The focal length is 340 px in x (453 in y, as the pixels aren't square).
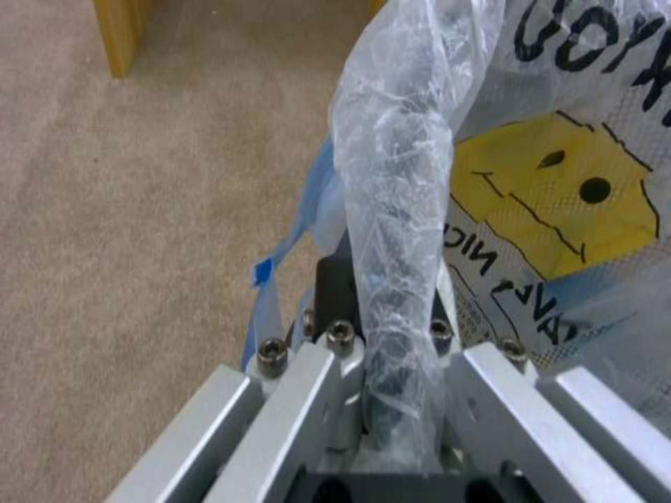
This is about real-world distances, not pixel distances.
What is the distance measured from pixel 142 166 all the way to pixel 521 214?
598mm

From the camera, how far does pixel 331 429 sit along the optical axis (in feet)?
0.296

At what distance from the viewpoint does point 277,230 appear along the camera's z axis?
0.558 m

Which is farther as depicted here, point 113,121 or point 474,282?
point 113,121

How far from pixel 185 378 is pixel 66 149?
1.355 feet

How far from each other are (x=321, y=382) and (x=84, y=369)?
0.451 meters

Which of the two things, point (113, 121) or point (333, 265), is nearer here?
point (333, 265)

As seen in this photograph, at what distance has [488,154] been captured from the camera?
195 mm

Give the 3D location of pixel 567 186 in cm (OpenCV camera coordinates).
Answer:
(12.9, -2.7, 19.1)

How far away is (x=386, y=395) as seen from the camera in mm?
94

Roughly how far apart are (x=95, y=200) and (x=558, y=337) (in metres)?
0.624

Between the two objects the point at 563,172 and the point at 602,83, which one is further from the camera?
the point at 563,172

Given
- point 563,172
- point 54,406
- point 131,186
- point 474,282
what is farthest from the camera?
point 131,186

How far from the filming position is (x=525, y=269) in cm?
23.4

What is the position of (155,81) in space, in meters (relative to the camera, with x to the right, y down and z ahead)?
(-0.387, -0.270, 0.727)

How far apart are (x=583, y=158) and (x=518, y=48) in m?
0.065

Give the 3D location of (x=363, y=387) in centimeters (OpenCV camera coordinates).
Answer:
(0.8, 2.9, 9.7)

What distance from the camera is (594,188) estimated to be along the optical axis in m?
0.184

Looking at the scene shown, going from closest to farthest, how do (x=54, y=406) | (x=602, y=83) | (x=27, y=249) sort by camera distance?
(x=602, y=83), (x=54, y=406), (x=27, y=249)

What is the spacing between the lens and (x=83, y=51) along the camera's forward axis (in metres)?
0.746

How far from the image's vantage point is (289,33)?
0.932 meters

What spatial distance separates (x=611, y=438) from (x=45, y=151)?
2.501 feet

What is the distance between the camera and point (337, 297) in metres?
0.114
